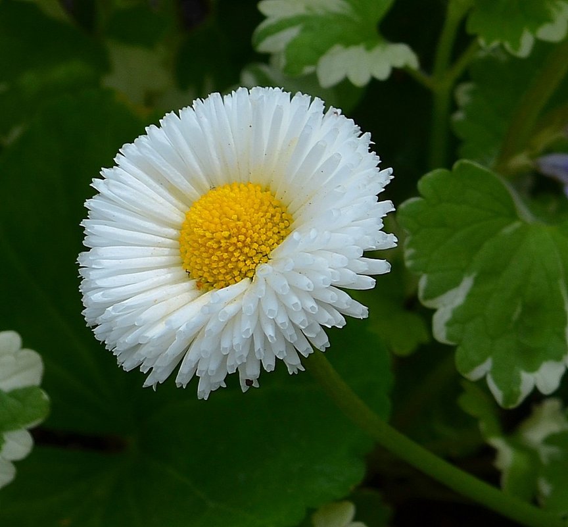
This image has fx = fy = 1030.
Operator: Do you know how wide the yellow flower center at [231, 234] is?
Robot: 0.013 metres
